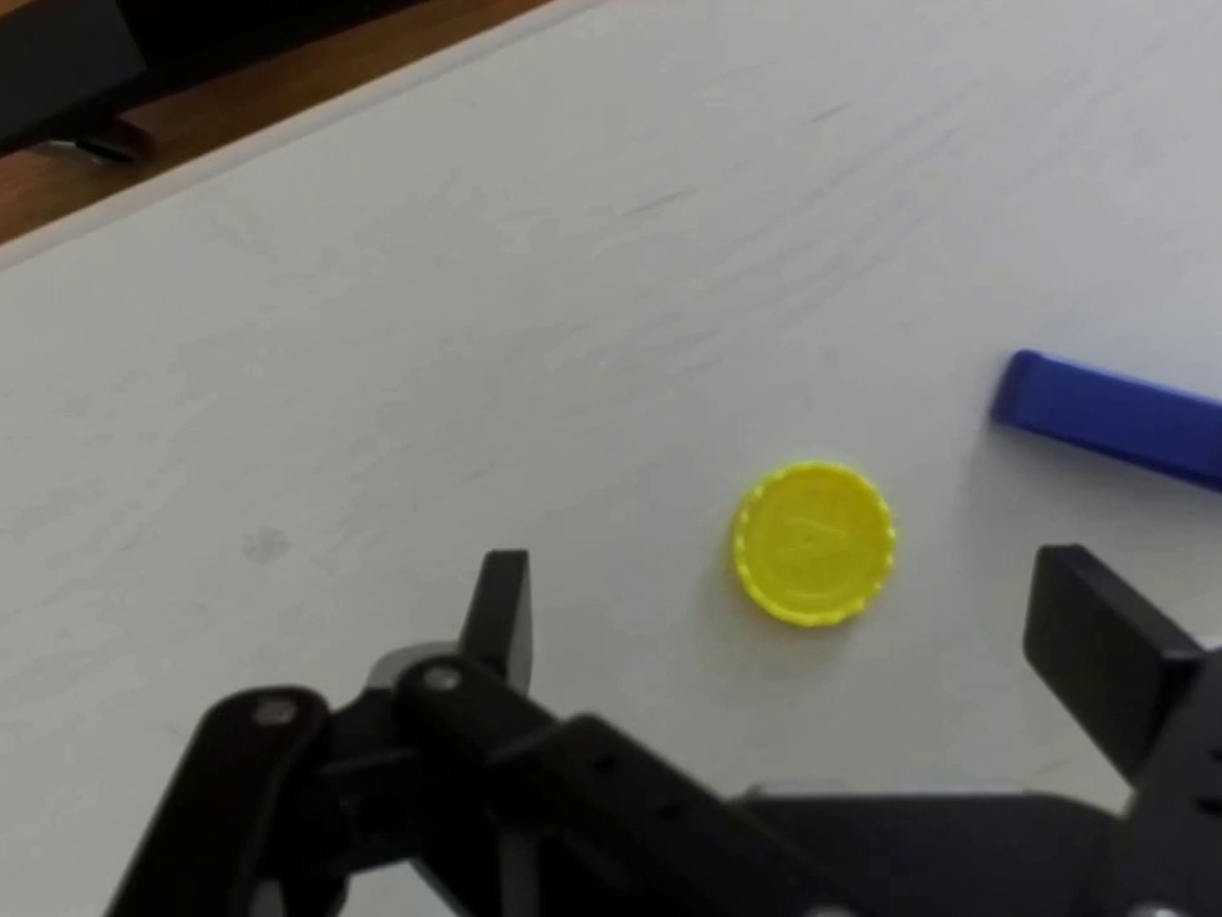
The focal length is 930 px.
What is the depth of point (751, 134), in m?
0.179
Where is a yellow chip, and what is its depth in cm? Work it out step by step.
Pixel: (816, 536)
Edge pixels: (756, 601), (872, 485)
Span in the image = √((872 − 756)² + (601 − 485)²) = 164 px
Physical span ≈ 3.2 cm
Depth = focal length × physical span ÷ span in the image = 930 × 3.2 ÷ 164 = 18.1 cm
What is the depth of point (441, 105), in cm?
17.4
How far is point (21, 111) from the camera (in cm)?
64.3
